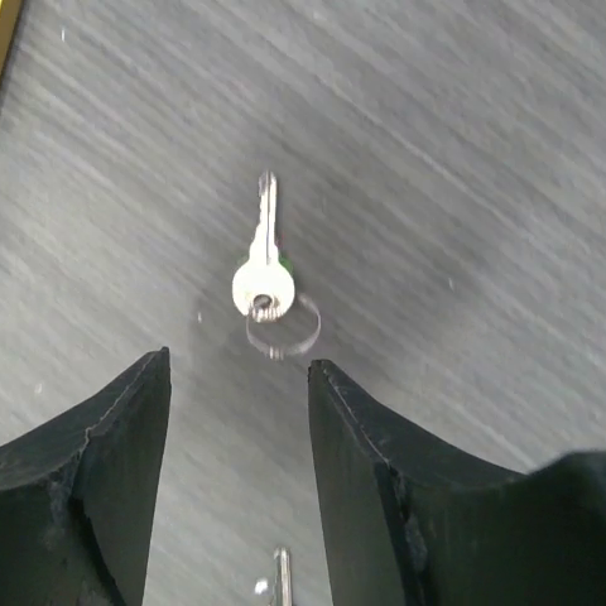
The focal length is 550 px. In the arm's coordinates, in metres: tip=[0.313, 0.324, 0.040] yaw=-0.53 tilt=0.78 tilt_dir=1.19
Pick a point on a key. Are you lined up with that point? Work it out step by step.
Key: pixel (265, 289)
Going straight down, the gripper lands at: (246, 348)
Gap right in the picture ≈ 0.006 m
Gap up in the picture ≈ 0.020 m
Picture right, in the arm's axes = (cos(yaw), sin(yaw)) = (cos(-0.53), sin(-0.53)) = (0.863, -0.506)
Picture up, in the arm's axes = (-sin(yaw), cos(yaw)) = (0.506, 0.863)
Move = gap right × picture right + gap up × picture up = 0.006 × (0.863, -0.506) + 0.020 × (0.506, 0.863) = (0.015, 0.014) m
Target = tip + move = (0.313, 0.324) + (0.015, 0.014) = (0.328, 0.338) m
Length of the move = √(0.015² + 0.014²) = 0.021 m
Lined up (within 0.02 m)? 0.021 ≥ 0.02, so no
